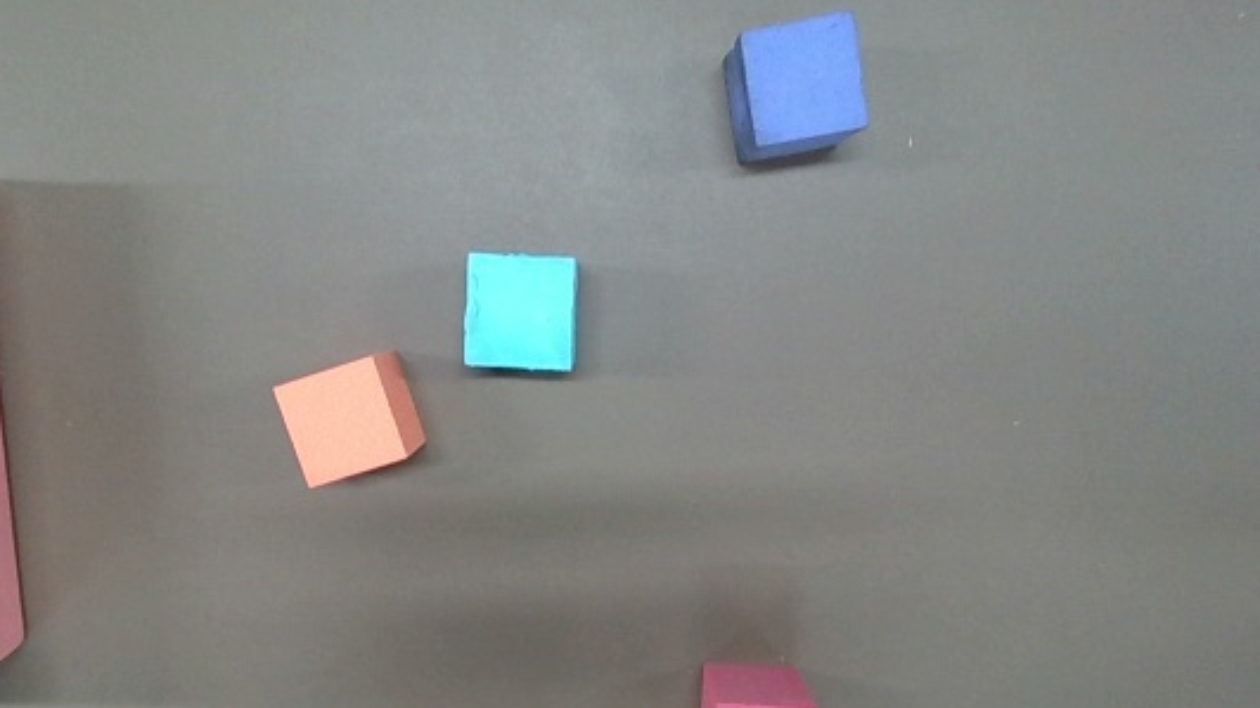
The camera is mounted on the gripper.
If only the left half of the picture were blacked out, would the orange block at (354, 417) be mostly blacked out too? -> yes
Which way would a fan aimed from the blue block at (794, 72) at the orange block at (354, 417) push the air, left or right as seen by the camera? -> left
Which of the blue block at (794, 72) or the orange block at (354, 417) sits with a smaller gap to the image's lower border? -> the orange block
